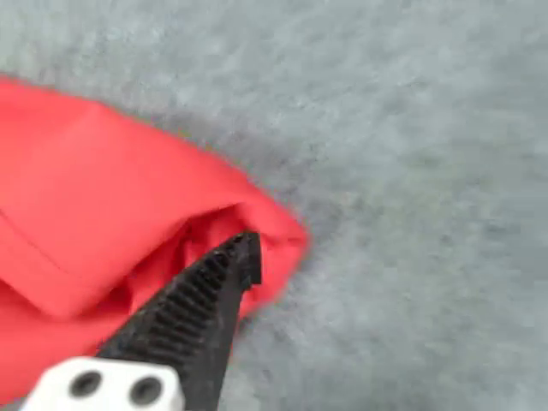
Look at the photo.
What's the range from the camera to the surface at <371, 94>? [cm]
Approximately 19 cm.
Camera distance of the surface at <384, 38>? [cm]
It's 19 cm away.
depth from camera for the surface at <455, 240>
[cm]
About 21 cm.
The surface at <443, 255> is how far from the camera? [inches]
The depth is 8 in.
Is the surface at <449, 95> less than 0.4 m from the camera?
Yes
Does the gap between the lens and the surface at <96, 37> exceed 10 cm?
Yes
